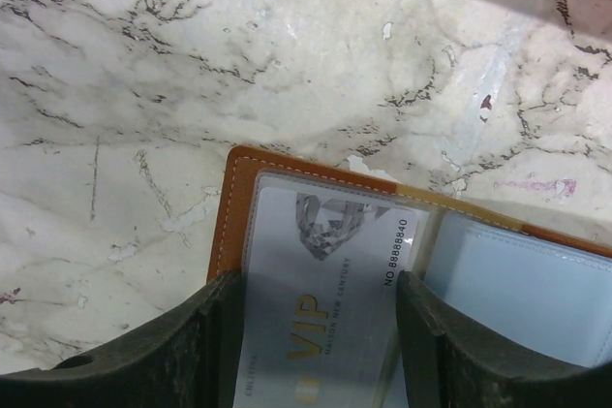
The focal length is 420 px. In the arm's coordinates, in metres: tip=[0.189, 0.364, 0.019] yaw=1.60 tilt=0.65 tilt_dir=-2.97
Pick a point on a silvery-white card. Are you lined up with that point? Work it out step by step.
Silvery-white card: at (331, 235)
Spot straight below the gripper: (321, 281)
Gap right in the picture ≈ 0.004 m
Gap up in the picture ≈ 0.017 m
Picture right, in the arm's axes = (cos(yaw), sin(yaw)) = (cos(1.60), sin(1.60)) = (-0.029, 1.000)
Picture up, in the arm's axes = (-sin(yaw), cos(yaw)) = (-1.000, -0.029)
Move = gap right · picture right + gap up · picture up = 0.004 · (-0.029, 1.000) + 0.017 · (-1.000, -0.029) = (-0.017, 0.004) m
Target = tip + move = (0.189, 0.364) + (-0.017, 0.004) = (0.172, 0.368) m
Distance to move = √((-0.017)² + 0.004²) = 0.017 m
Lined up (within 0.02 m)? 0.017 < 0.02, so yes
